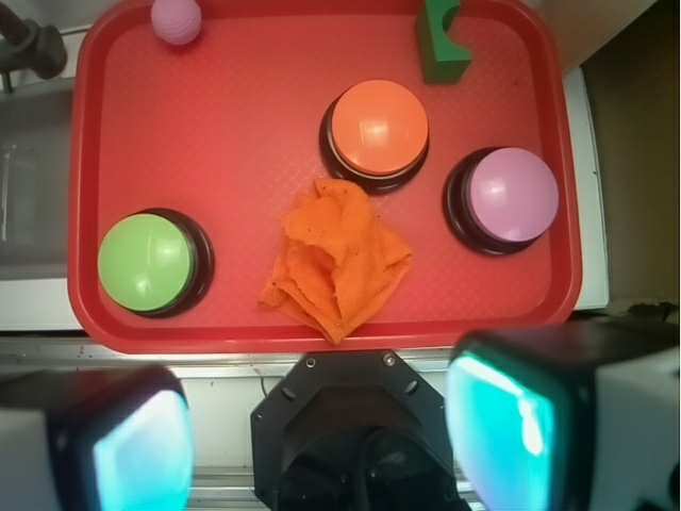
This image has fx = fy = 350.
* **orange button position in the image:** [379, 128]
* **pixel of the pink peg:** Not in this picture.
